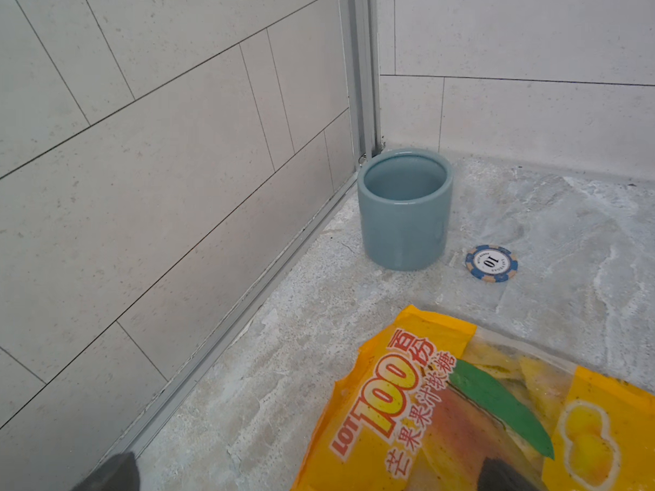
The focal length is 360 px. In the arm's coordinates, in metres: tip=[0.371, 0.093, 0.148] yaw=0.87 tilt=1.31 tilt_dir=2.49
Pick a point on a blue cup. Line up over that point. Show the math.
Blue cup: pixel (405, 212)
Spot straight below the gripper: below the picture
Offset right in the picture ≈ 0.066 m
Offset up in the picture ≈ 0.200 m
Picture right, in the arm's axes = (cos(yaw), sin(yaw)) = (cos(0.87), sin(0.87)) = (0.645, 0.764)
Picture up, in the arm's axes = (-sin(yaw), cos(yaw)) = (-0.764, 0.645)
Move = offset right × picture right + offset up × picture up = 0.066 × (0.645, 0.764) + 0.200 × (-0.764, 0.645) = (-0.110, 0.179) m
New position = tip + move = (0.371, 0.093) + (-0.110, 0.179) = (0.261, 0.272) m
Distance to move = √((-0.110)² + 0.179²) = 0.210 m
Lined up to begin with (within 0.02 m)? 0.210 ≥ 0.02, so no
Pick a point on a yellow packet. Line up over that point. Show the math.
Yellow packet: pixel (594, 452)
Spot straight below the gripper: below the picture
Offset right in the picture ≈ 0.117 m
Offset up in the picture ≈ 0.032 m
Picture right, in the arm's axes = (cos(yaw), sin(yaw)) = (cos(0.87), sin(0.87)) = (0.645, 0.764)
Picture up, in the arm's axes = (-sin(yaw), cos(yaw)) = (-0.764, 0.645)
Move = offset right × picture right + offset up × picture up = 0.117 × (0.645, 0.764) + 0.032 × (-0.764, 0.645) = (0.051, 0.110) m
New position = tip + move = (0.371, 0.093) + (0.051, 0.110) = (0.422, 0.203) m
Distance to move = √(0.051² + 0.110²) = 0.121 m
Lined up to begin with (within 0.02 m)? 0.121 ≥ 0.02, so no
